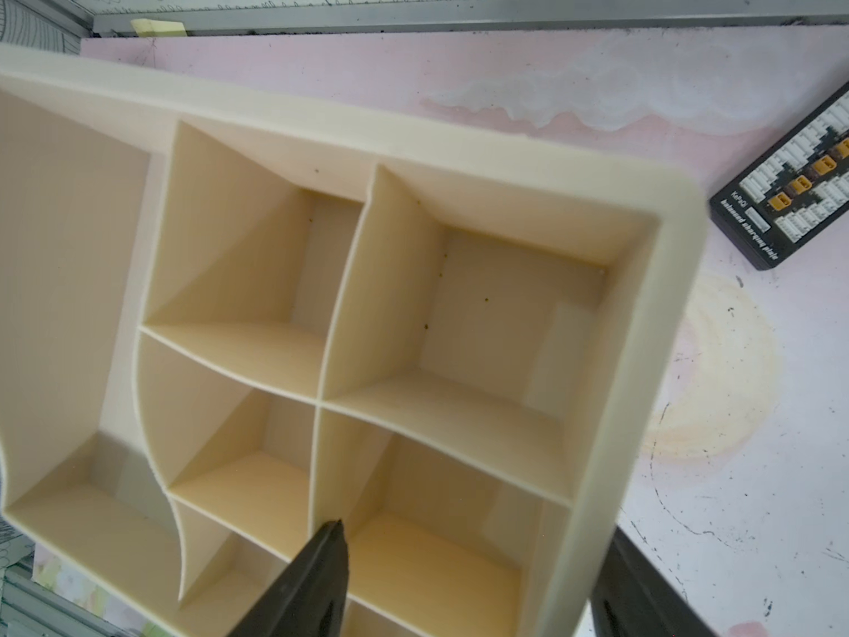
Lining up with the cream organizer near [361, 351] — what's the left/right and up/down move for the gripper? Give it in centimeters.
3 cm left, then 4 cm up

How much more forward travel do the fingers need to be level with the cream organizer? Give it in centimeters.
2 cm

